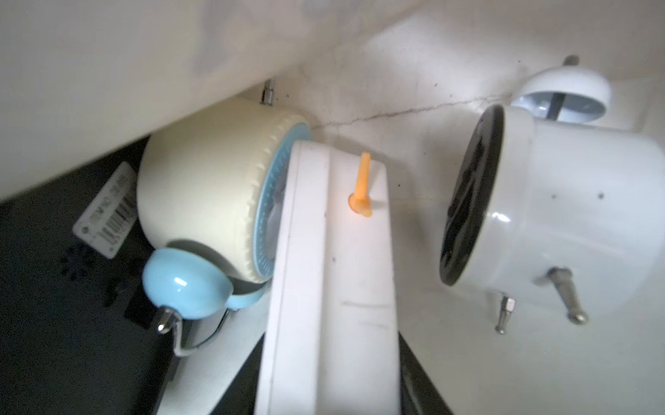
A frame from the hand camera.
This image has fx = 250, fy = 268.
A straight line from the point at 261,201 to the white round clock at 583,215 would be 10.6cm long.
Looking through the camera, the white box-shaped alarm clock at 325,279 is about 7.7cm away.
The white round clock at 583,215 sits 7.8cm from the camera.
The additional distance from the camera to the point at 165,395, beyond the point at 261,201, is 2.5cm.
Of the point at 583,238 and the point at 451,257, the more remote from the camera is the point at 451,257.
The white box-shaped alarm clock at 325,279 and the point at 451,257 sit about 5.8cm from each other.
